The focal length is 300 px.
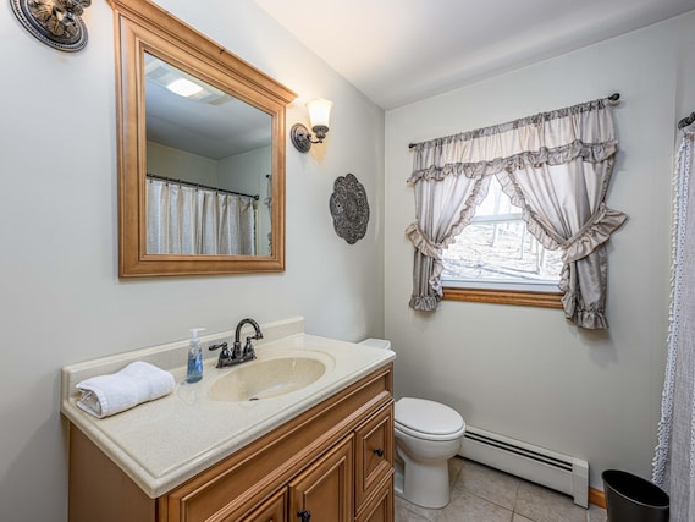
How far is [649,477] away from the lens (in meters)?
1.48

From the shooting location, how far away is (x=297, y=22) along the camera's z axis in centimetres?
151

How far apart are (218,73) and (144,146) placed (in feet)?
1.53

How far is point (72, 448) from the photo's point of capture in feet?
2.93

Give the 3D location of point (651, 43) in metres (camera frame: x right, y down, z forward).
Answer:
(1.55, -1.11, 1.46)

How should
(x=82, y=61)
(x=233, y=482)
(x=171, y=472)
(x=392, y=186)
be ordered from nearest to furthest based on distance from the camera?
1. (x=171, y=472)
2. (x=233, y=482)
3. (x=82, y=61)
4. (x=392, y=186)

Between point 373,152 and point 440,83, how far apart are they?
63 centimetres

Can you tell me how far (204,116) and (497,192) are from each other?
1728mm

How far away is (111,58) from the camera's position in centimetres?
97

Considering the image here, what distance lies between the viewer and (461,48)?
65.9 inches

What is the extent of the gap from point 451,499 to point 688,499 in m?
1.01

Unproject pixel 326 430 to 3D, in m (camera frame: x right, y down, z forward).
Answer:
(-0.07, 0.55, 0.97)

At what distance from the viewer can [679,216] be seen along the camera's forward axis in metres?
1.34

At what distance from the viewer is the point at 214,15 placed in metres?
1.25

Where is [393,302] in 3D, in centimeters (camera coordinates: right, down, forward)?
(37, 33, 235)

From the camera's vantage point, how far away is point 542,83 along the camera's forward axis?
5.75 ft

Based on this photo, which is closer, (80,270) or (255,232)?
(80,270)

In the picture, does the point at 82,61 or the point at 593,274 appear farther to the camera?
the point at 593,274

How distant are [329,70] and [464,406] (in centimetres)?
238

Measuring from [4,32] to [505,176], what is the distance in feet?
7.10

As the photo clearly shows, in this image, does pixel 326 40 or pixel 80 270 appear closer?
pixel 80 270

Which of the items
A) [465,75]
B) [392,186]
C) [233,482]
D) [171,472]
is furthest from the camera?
[392,186]

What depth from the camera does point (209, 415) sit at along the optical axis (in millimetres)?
795
